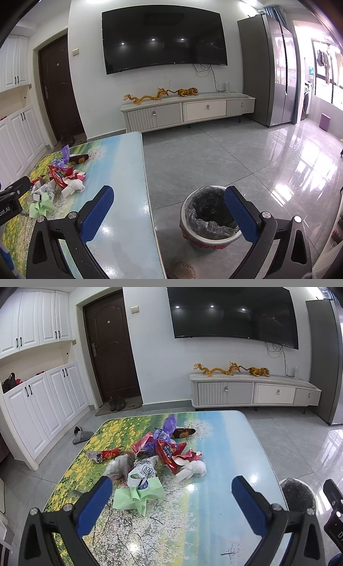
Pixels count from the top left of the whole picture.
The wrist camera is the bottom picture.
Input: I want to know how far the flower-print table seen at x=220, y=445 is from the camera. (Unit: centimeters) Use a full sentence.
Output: From where the picture was taken, the flower-print table seen at x=220, y=445 is about 36.8 cm away.
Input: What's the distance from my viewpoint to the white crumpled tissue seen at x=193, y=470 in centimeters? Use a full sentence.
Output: The picture puts the white crumpled tissue seen at x=193, y=470 at a depth of 28.4 cm.
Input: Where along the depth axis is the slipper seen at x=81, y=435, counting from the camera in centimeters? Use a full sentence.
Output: The estimated depth of the slipper seen at x=81, y=435 from the camera is 138.2 cm.
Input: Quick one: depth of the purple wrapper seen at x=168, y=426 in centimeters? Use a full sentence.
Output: The camera is separated from the purple wrapper seen at x=168, y=426 by 36.4 cm.
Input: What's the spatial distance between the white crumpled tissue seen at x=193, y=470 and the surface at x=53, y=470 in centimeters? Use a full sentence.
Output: The distance separating the white crumpled tissue seen at x=193, y=470 and the surface at x=53, y=470 is roughly 148.9 cm.
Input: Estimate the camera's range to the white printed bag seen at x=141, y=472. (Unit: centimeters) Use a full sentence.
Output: Along the camera's viewing axis, the white printed bag seen at x=141, y=472 is 26.4 cm out.
